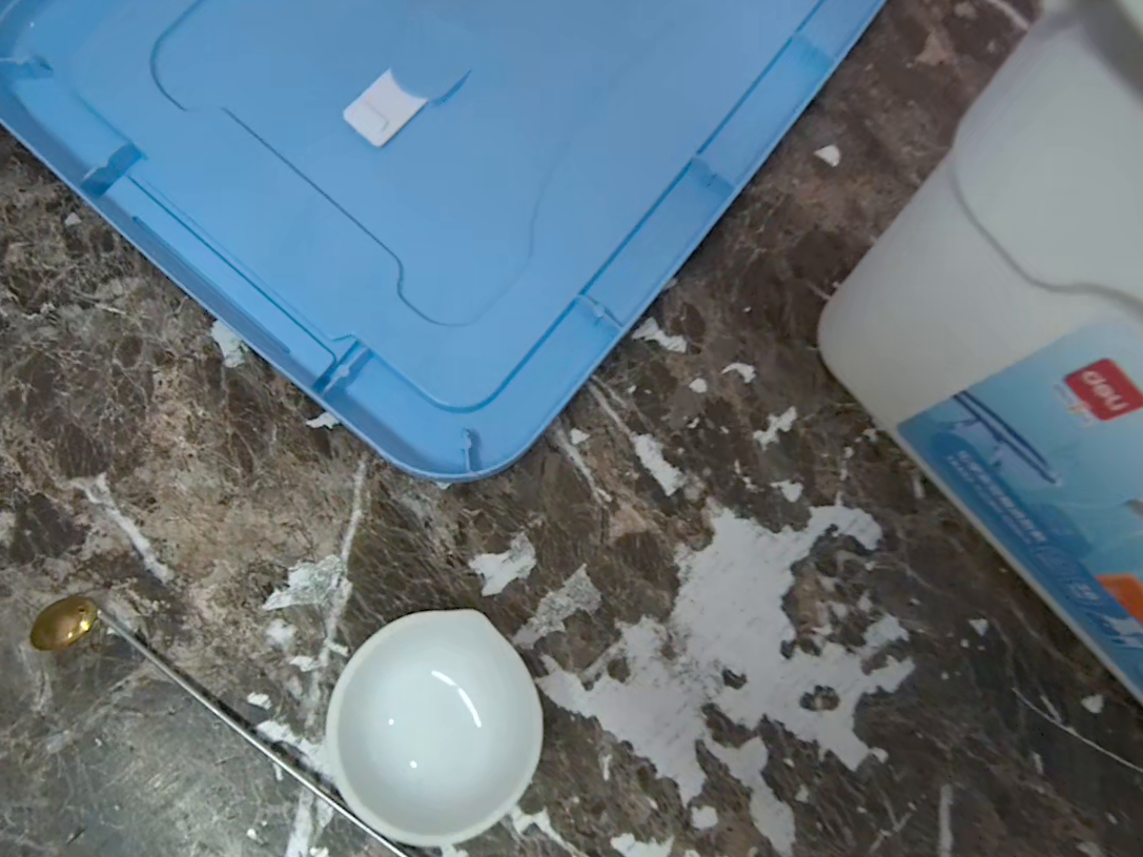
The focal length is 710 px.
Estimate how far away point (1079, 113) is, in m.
0.141
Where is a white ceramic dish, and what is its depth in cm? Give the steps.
Pixel: (430, 741)
Endpoints: (382, 628), (483, 830)
Apparent size = √((483 − 382)² + (830 − 628)²) = 226 px
True size ≈ 6.6 cm
Distance = focal length × true size ÷ apparent size = 710 × 6.6 ÷ 226 = 20.7 cm
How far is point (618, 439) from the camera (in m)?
0.265
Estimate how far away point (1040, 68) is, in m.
0.146
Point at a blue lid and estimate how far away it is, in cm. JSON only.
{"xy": [416, 110], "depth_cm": 27.1}
